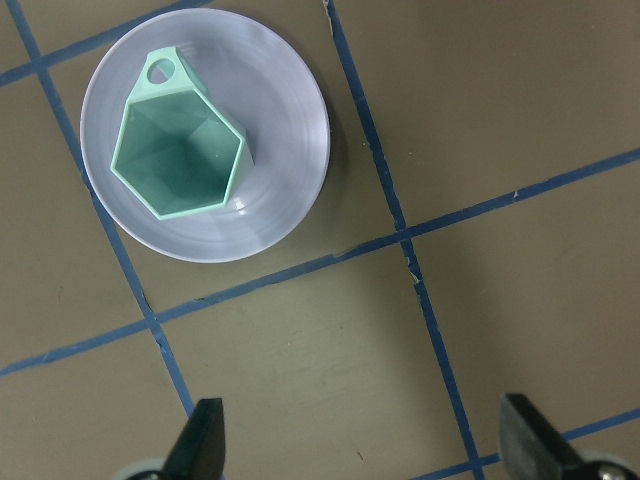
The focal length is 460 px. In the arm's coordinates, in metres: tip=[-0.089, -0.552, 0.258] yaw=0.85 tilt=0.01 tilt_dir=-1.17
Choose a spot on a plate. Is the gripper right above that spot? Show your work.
Plate: at (256, 77)
Spot straight below the gripper: (340, 269)
Offset right in the image ≈ -0.067 m
Offset up in the image ≈ 0.164 m
Image right, in the arm's axes = (cos(yaw), sin(yaw)) = (cos(0.85), sin(0.85)) = (0.660, 0.751)
Image up, in the arm's axes = (-sin(yaw), cos(yaw)) = (-0.751, 0.660)
Move = offset right · image right + offset up · image up = -0.067 · (0.660, 0.751) + 0.164 · (-0.751, 0.660) = (-0.167, 0.058) m
Goal = tip + move = (-0.089, -0.552) + (-0.167, 0.058) = (-0.256, -0.494) m
Distance to move = √((-0.167)² + 0.058²) = 0.177 m
Lined up (within 0.02 m)? 0.177 ≥ 0.02, so no
